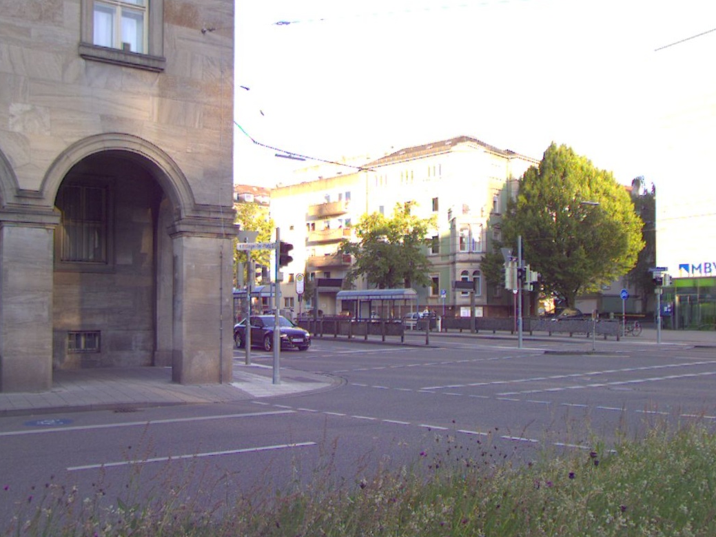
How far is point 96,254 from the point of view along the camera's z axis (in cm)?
1695

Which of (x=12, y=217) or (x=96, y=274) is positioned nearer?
(x=12, y=217)

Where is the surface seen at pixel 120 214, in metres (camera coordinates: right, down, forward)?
(-6.16, -1.34, 17.12)

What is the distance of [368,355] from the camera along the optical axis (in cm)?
2334

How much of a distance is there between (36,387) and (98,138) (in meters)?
4.95

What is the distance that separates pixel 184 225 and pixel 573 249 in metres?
46.3

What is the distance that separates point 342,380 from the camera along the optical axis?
15888 millimetres

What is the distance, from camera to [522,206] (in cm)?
6043

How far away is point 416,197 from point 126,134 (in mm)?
55336

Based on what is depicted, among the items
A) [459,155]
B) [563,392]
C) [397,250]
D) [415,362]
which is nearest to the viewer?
[563,392]

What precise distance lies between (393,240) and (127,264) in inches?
2109

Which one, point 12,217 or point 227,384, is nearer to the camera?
point 12,217

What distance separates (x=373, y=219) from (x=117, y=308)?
4734 centimetres

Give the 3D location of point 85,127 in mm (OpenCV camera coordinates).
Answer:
(-5556, -2753, 13470)

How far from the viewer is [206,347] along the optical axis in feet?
48.2

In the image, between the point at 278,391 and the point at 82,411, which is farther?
the point at 278,391

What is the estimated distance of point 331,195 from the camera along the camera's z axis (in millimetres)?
75255

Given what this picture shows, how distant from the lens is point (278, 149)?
32147mm

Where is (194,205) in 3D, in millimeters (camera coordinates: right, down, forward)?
(-3598, -1321, 14657)

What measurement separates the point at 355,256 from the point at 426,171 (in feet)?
37.5

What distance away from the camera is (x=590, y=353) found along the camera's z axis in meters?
22.6

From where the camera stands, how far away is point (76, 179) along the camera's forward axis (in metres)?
16.7

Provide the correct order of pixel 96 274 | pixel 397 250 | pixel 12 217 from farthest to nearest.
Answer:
pixel 397 250 → pixel 96 274 → pixel 12 217
